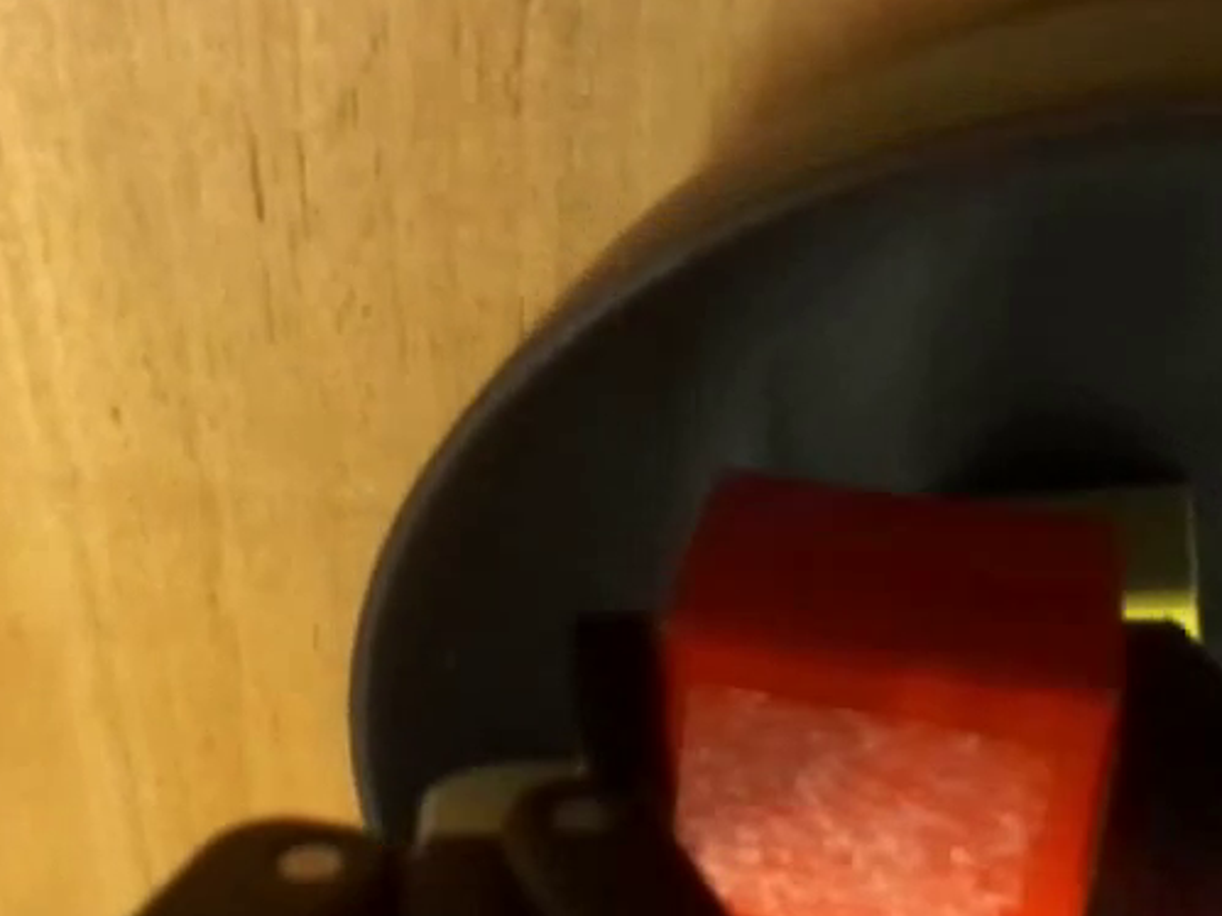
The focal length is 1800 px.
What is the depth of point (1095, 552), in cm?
15.4
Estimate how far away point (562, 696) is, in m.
0.218
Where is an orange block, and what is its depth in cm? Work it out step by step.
Pixel: (892, 642)
Endpoints: (670, 708), (1109, 768)
Size in pixels = sqrt((1109 - 670)^2 + (768 - 708)^2) = 443 px
True size: about 3.5 cm
Depth = focal length * true size / size in pixels = 1800 * 3.5 / 443 = 14.2 cm
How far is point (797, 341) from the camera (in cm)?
21.9
